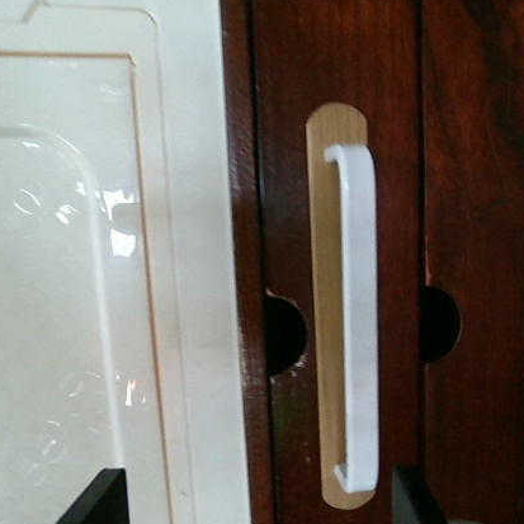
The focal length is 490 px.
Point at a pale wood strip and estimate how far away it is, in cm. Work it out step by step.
Pixel: (320, 302)
Edges: (336, 103), (343, 507)
Size in pixels = sqrt((343 - 336)**2 + (507 - 103)**2) = 404 px
Actual size ~ 21.1 cm
Distance = focal length * actual size / size in pixels = 490 * 21.1 / 404 = 25.6 cm
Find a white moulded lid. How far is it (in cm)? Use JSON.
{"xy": [34, 302], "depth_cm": 22.8}
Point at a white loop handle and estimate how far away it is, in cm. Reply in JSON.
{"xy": [355, 317], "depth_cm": 21.8}
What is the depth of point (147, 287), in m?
0.23
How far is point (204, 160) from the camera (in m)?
0.23
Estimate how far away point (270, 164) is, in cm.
23.3
